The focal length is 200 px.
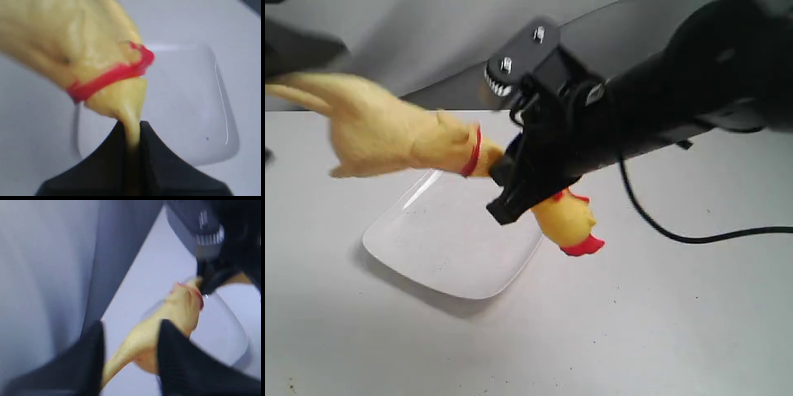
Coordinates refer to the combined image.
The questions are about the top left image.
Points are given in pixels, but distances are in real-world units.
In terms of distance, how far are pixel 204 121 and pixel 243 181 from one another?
0.095 m

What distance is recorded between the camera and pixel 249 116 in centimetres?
32.6

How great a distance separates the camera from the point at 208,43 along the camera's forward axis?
0.383 metres

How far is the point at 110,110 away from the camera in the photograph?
0.100m

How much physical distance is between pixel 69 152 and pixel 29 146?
0.059 metres

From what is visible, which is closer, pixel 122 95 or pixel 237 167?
pixel 122 95

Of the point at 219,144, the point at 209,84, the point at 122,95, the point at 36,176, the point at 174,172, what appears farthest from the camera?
the point at 209,84

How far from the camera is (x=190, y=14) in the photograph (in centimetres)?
41.2

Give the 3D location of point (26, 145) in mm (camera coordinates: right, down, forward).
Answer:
(-149, 80, 291)

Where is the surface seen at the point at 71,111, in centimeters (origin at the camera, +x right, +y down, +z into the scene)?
(-9.1, 3.4, 31.7)

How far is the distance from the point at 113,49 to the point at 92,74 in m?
0.017

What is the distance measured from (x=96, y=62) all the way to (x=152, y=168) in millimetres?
55

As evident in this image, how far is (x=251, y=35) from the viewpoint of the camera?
1.307 ft

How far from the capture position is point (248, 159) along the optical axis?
295mm

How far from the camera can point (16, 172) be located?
0.900 ft

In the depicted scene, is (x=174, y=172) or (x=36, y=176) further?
(x=36, y=176)

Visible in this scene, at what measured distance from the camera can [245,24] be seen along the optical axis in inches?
16.08
